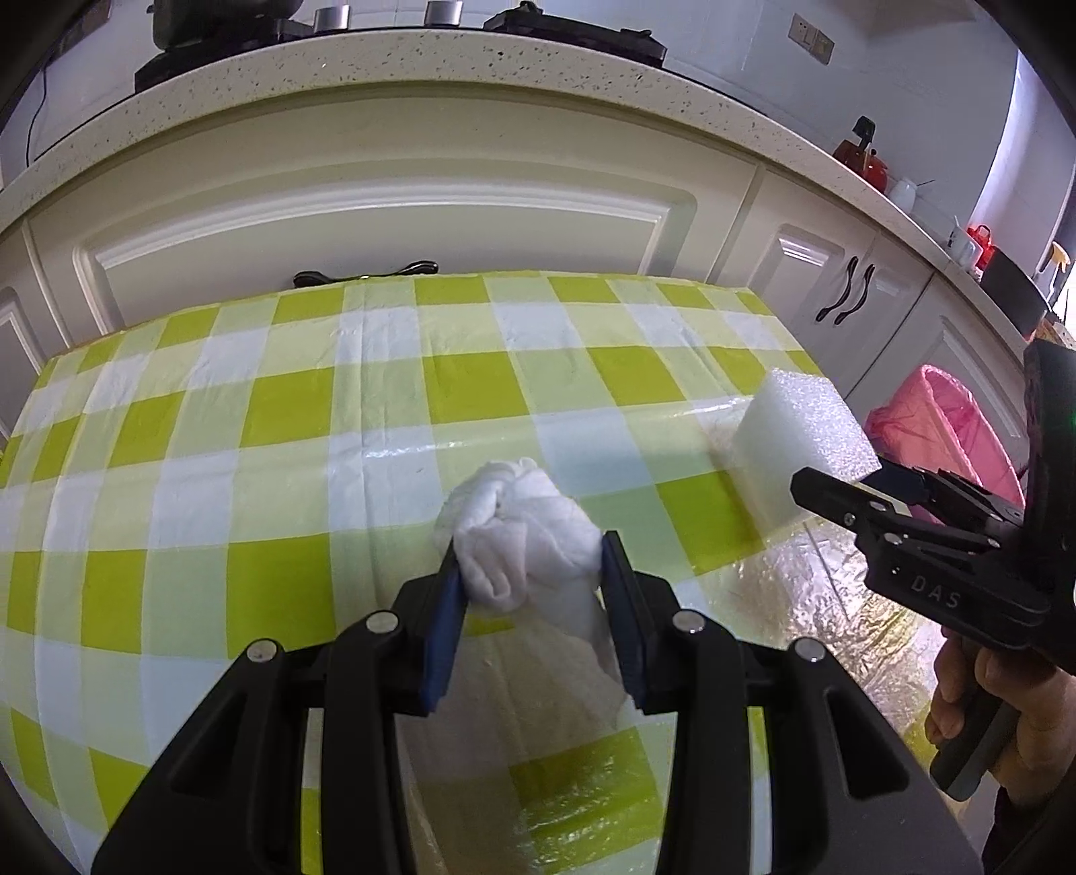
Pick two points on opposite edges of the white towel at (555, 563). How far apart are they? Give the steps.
True size ≈ 3.3 cm
Opposite edges: (508, 611), (593, 525)
Size in the image = √((593 − 508)² + (611 − 525)²) = 121 px
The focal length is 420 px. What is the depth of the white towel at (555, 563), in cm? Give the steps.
Depth = focal length × true size ÷ size in the image = 420 × 3.3 ÷ 121 = 11.5 cm
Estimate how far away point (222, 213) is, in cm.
22.2
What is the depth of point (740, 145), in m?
0.275
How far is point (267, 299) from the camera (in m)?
0.268
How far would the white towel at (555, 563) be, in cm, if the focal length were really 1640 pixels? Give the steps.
Depth = focal length × true size ÷ size in the image = 1640 × 3.3 ÷ 121 = 44.7 cm
